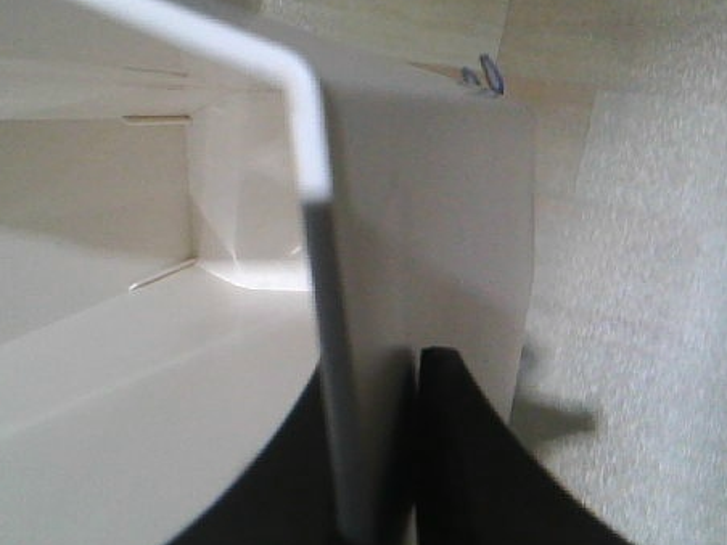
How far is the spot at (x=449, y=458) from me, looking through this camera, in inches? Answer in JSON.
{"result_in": 3.5}
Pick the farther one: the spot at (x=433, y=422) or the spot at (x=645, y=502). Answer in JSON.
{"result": "spot at (x=645, y=502)"}
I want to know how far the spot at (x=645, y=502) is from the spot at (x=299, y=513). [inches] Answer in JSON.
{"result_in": 32.1}
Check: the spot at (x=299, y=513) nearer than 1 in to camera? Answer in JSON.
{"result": false}
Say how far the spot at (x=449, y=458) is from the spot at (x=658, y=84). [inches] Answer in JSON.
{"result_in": 33.1}
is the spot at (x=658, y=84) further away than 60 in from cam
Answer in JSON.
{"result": false}
